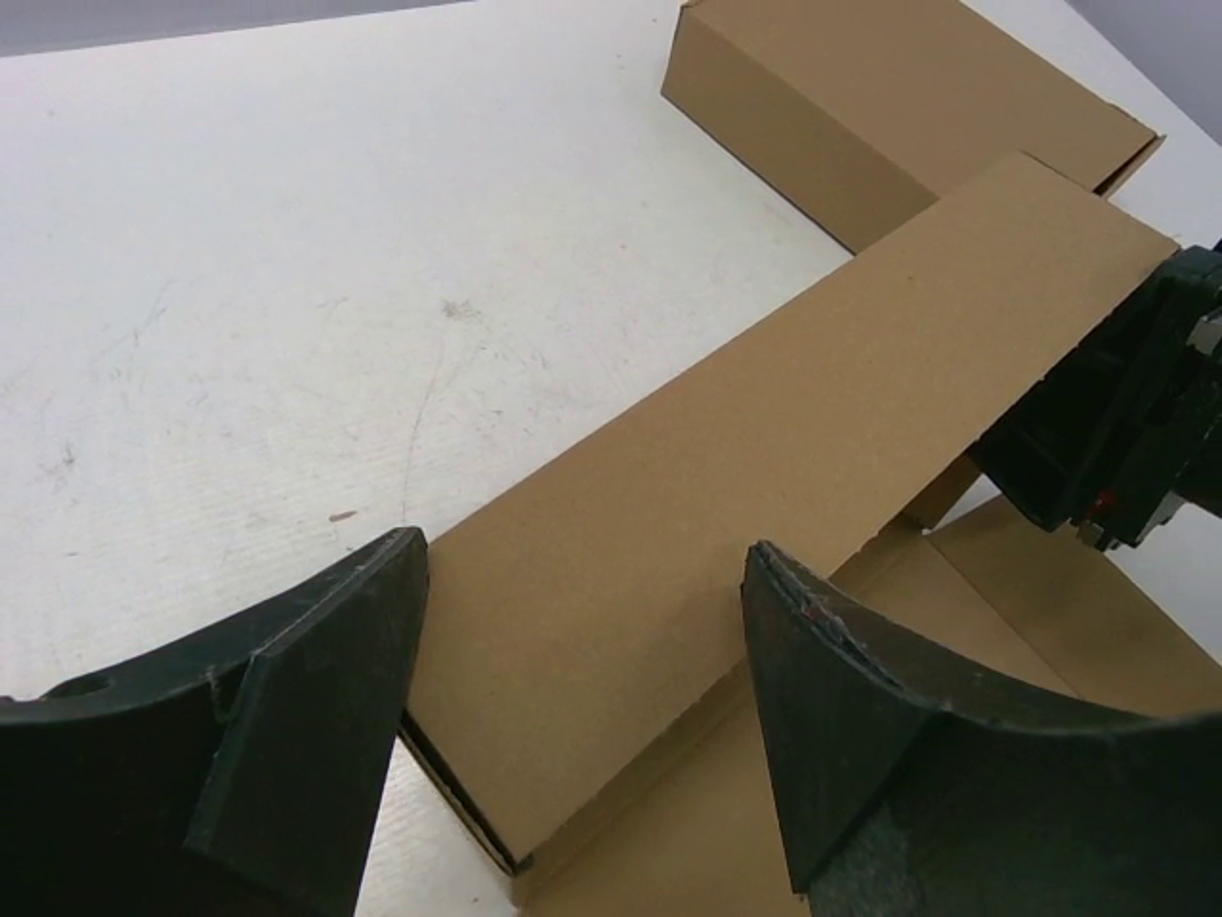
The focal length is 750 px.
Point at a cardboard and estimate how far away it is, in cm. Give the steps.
Pixel: (863, 106)
Edge pixels: (701, 126), (1144, 126)
Span in pixels = 1144 - 701 = 443 px
Physical span: about 27.4 cm
Distance from the camera = focal length * physical span / span in pixels = 750 * 27.4 / 443 = 46.4 cm
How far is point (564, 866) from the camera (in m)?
0.29
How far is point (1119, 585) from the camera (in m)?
0.33
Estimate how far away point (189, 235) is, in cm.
39.9
